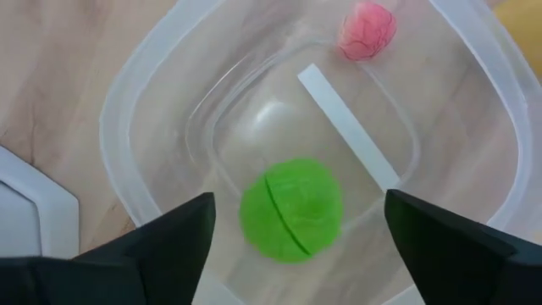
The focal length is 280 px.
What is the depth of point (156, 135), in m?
0.162
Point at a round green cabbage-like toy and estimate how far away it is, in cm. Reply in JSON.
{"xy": [290, 212], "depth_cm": 12.4}
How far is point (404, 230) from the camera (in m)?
0.092
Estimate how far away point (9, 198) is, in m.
0.144
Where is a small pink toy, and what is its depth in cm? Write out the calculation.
Position in the image: (369, 26)
Edges: (346, 17), (383, 47)
Span in the image = √((383 - 346)² + (47 - 17)²) = 48 px
Actual span ≈ 2.4 cm
Depth = focal length × actual span / span in the image = 280 × 2.4 / 48 = 14.0 cm
